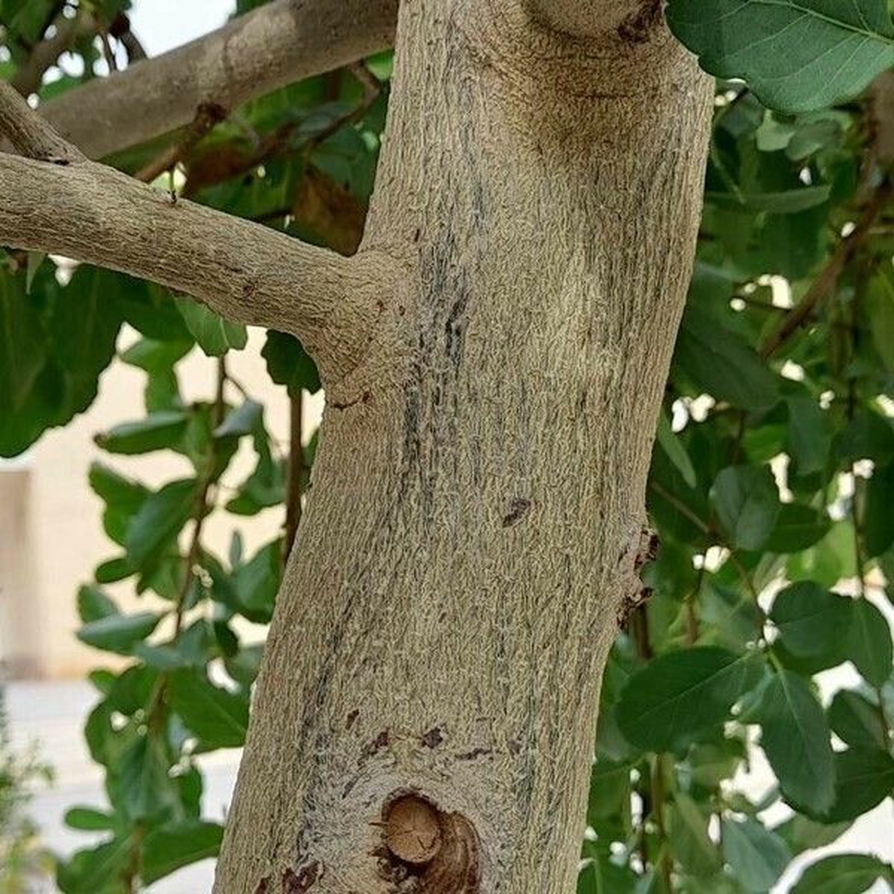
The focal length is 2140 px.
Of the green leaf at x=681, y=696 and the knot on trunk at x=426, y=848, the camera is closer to the knot on trunk.
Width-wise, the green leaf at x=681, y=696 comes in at 4 cm.
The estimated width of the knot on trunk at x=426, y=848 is 5 cm.
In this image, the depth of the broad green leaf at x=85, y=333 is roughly 123 cm.
